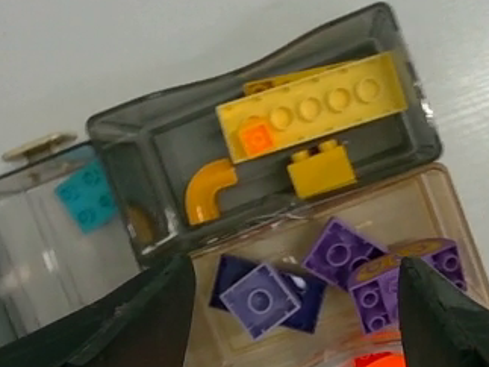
If the teal lego at (88, 196) swapped spots with whatever lies at the centre of the frame, would the centre item head right or left?
=> left
With pixel x growing to the right, is the gripper's x-coordinate larger or smaller than the teal lego at (88, 196)'s in the camera image?
=> larger
